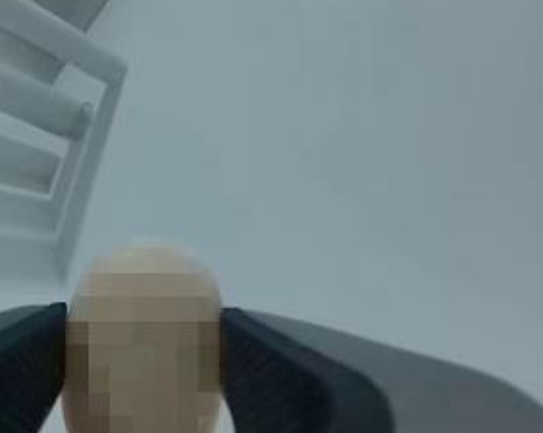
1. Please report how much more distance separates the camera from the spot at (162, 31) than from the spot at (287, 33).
The gap is 168 mm.
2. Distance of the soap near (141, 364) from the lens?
The camera is 84 mm from the soap near (141, 364).
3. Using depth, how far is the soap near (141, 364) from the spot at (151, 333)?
Around 11 mm.
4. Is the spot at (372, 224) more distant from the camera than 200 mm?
Yep
